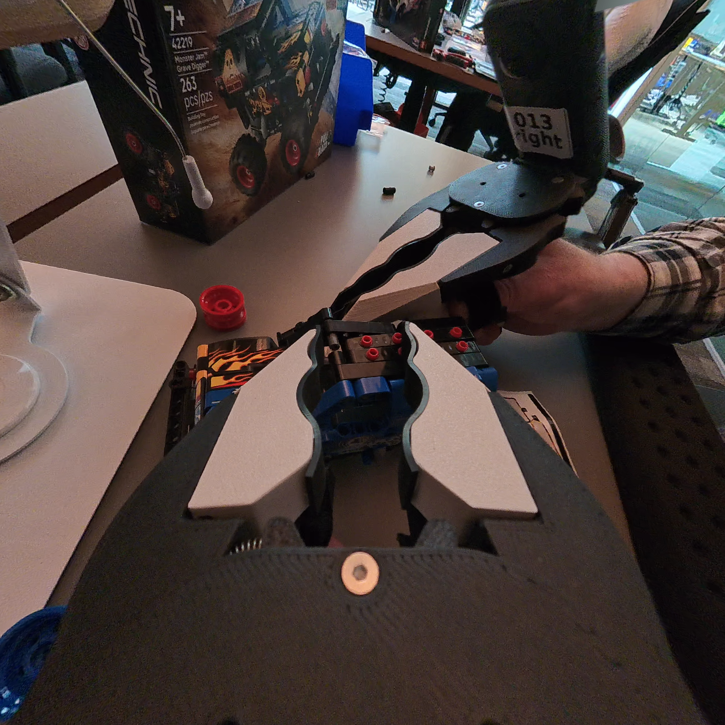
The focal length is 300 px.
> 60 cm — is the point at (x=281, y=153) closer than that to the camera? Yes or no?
Yes
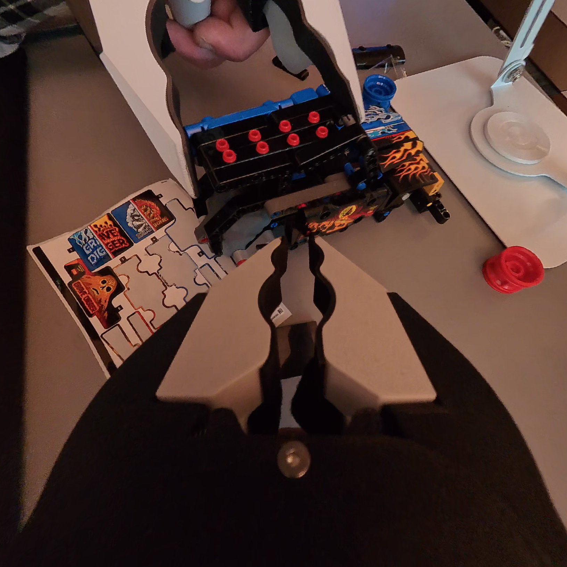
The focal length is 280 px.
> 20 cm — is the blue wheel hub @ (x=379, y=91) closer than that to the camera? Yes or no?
No
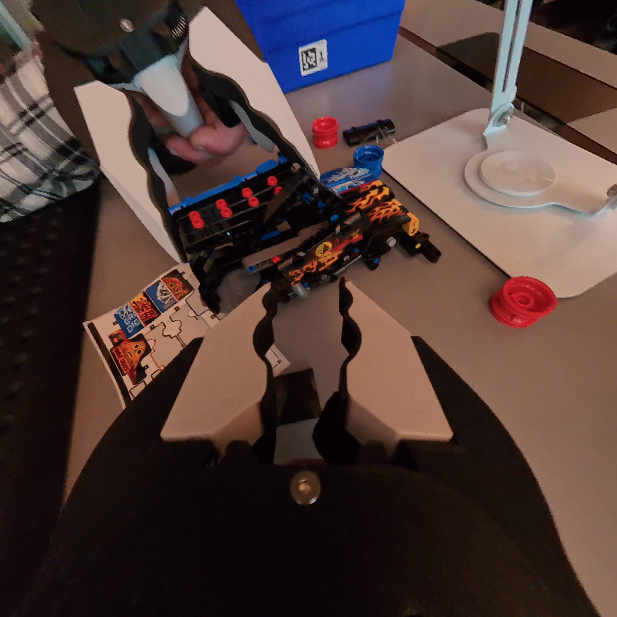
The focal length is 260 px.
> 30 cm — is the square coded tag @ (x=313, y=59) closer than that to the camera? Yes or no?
No
